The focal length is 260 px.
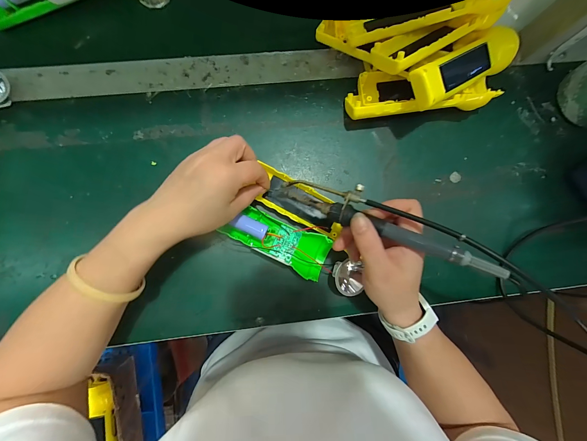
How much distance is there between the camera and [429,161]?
34.1cm

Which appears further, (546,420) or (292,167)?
(546,420)

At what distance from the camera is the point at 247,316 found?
1.019 feet

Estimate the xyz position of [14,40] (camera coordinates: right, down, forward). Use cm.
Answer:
(-35.9, -23.1, 33.5)

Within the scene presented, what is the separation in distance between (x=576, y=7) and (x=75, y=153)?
585 millimetres

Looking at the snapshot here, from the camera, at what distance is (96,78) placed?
317mm

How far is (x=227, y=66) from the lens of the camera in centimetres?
32.9

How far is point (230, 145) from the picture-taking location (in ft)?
0.837

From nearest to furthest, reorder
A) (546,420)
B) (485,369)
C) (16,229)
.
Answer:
(16,229)
(546,420)
(485,369)

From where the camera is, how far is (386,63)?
0.878 ft

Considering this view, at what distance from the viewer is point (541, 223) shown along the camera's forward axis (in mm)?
321

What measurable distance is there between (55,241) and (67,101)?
16.8 cm

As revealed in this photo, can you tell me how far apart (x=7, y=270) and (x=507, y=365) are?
100.1 cm

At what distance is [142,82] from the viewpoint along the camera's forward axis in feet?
1.049

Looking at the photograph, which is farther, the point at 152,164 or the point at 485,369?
the point at 485,369

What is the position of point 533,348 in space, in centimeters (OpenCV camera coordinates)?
(53.5, 28.4, 57.9)

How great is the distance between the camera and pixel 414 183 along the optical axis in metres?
0.334

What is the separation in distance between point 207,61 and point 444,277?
0.402 m

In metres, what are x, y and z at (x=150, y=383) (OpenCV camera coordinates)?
(-0.259, 0.296, 0.473)

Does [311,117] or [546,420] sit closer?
[311,117]

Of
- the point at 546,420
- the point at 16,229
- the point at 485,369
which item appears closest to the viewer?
the point at 16,229

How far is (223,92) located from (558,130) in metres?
0.445

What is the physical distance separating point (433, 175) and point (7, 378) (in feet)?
1.521
